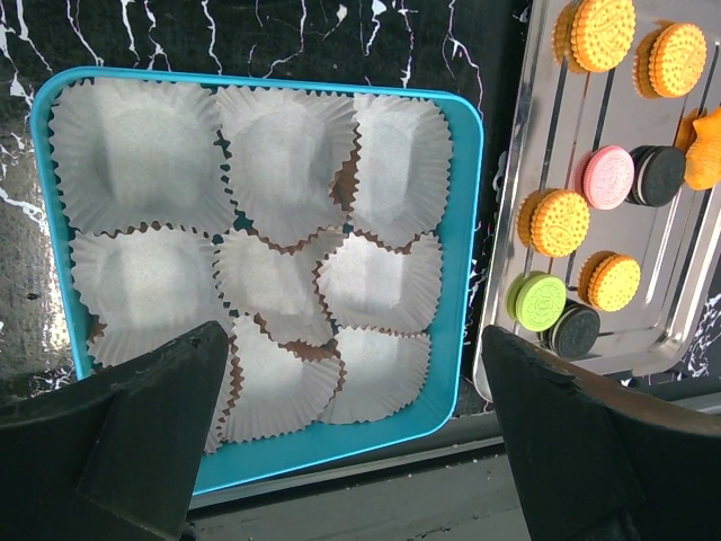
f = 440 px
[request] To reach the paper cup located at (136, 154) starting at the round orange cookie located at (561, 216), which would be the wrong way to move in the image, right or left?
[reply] right
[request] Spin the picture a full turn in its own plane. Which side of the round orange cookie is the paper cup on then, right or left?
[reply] left
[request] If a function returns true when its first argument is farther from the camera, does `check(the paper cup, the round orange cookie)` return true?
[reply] no
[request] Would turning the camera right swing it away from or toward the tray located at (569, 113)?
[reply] toward
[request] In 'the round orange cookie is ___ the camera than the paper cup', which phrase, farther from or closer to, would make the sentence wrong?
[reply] closer to
